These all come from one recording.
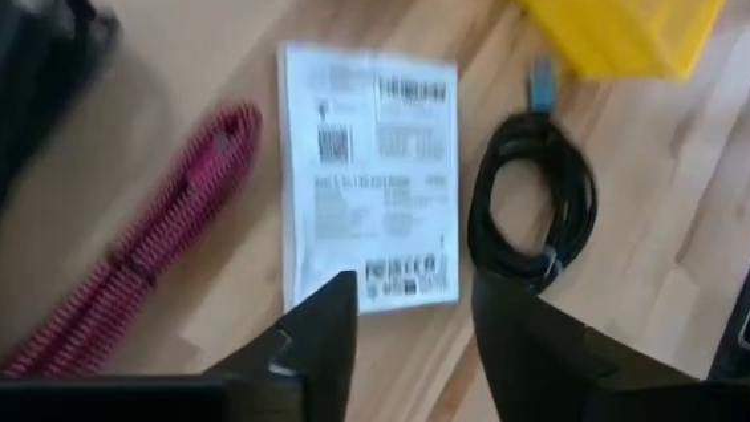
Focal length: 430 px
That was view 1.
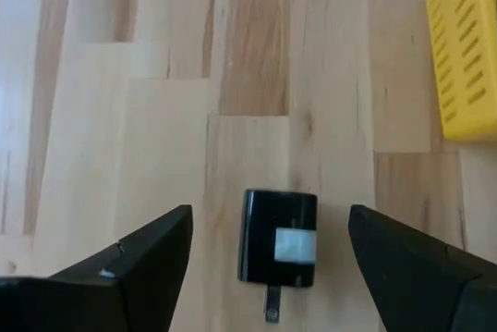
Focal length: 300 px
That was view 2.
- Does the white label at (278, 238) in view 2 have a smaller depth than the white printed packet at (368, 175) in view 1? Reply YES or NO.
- YES
